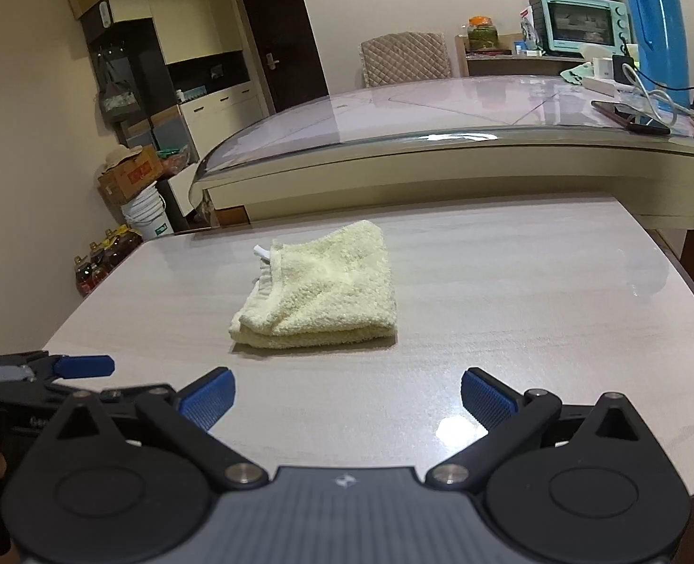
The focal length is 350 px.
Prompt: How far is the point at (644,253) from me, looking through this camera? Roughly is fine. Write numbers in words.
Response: Twenty-six centimetres

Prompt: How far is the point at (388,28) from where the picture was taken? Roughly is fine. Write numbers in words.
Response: One hundred forty-one centimetres

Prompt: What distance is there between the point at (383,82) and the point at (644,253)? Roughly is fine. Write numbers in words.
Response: One hundred fifty-six centimetres

